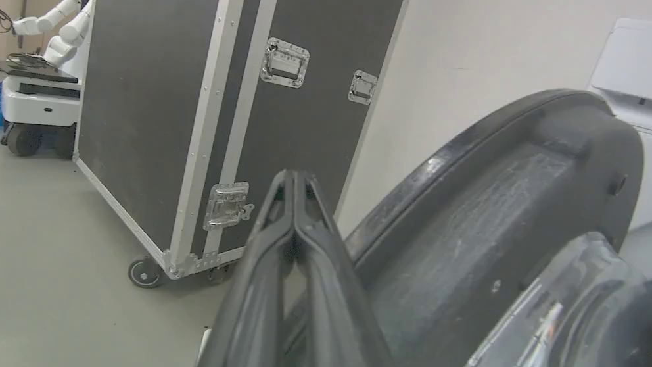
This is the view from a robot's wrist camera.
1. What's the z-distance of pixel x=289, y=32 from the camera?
The estimated depth of pixel x=289, y=32 from the camera is 0.727 metres.
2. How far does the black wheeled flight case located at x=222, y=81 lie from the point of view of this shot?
From the viewpoint of this photo, the black wheeled flight case located at x=222, y=81 is 0.647 metres away.
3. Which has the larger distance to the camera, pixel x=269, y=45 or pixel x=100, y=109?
Between pixel x=269, y=45 and pixel x=100, y=109, the greater distance from the camera belongs to pixel x=100, y=109.
